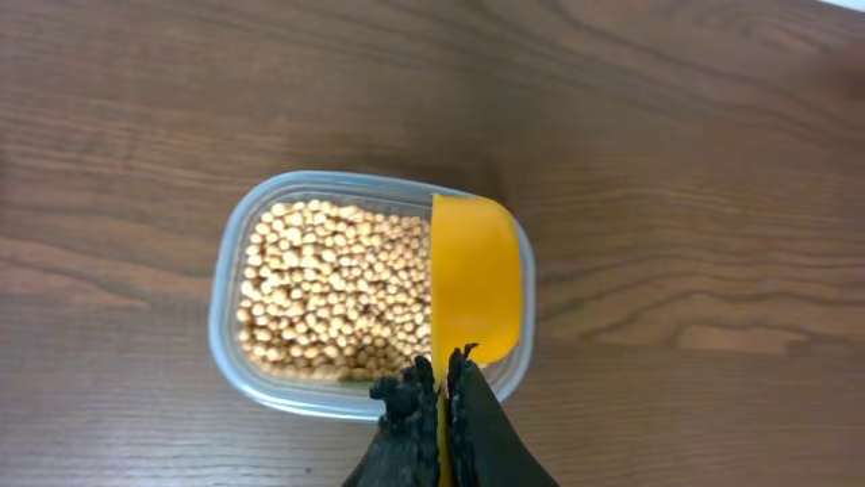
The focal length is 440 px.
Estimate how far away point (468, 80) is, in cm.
34.0
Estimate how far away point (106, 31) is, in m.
0.287
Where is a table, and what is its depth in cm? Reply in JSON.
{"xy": [135, 81], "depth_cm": 28.5}
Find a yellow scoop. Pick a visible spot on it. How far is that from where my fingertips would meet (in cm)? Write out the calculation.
Where the fingertips would meet: at (427, 402), depth: about 9.5 cm
Yellow scoop: at (476, 292), depth: about 13.5 cm
Ahead = object depth - fingertip depth = 13.5 - 9.5 = 4.0 cm
Right of the fingertips: about 1.5 cm
Down from the fingertips: about -1.9 cm
Distance = sqrt(ahead^2 + right^2 + down^2) = sqrt(4.0^2 + 1.5^2 + (-1.9)^2) = 4.7 cm
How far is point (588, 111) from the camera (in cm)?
35.9
